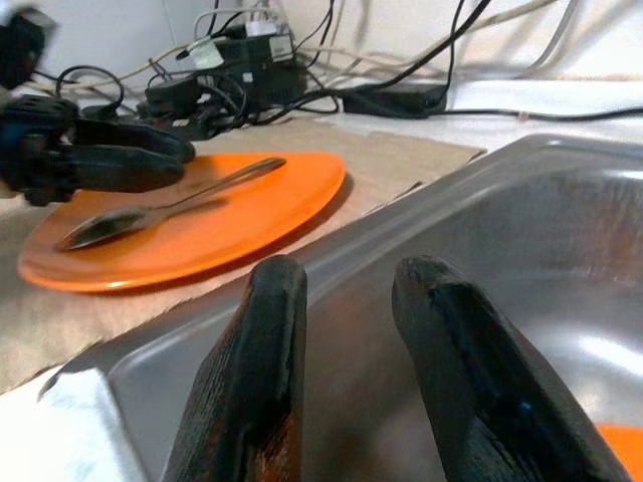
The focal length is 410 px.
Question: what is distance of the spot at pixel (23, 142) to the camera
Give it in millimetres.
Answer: Approx. 241mm.

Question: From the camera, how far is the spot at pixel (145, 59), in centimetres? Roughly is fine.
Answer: Approx. 76cm.

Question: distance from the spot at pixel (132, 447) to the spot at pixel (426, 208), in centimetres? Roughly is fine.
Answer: Approx. 22cm.

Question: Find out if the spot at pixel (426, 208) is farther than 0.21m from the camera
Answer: Yes.

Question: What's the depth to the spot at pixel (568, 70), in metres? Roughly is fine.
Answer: Approx. 0.42m.

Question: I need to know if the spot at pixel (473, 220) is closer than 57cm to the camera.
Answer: Yes.

